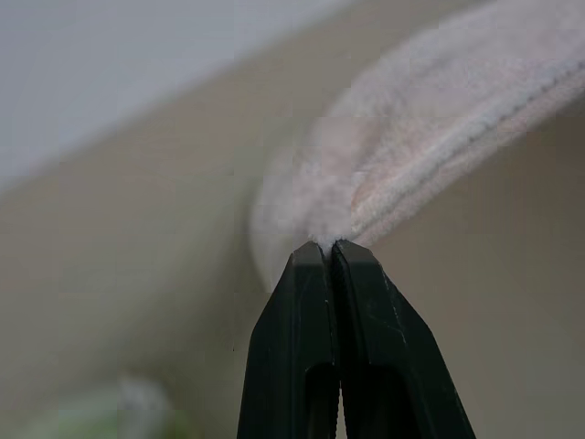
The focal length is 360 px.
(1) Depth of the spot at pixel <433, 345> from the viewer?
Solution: roughly 0.063 m
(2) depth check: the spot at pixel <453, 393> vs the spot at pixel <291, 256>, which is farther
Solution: the spot at pixel <291, 256>
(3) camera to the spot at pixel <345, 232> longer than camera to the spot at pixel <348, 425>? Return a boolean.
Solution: true
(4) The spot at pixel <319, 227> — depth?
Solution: roughly 0.095 m
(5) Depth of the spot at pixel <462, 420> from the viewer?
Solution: roughly 0.055 m
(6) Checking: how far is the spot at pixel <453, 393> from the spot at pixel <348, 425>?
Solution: roughly 0.023 m
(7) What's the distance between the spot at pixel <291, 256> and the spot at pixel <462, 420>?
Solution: roughly 0.046 m
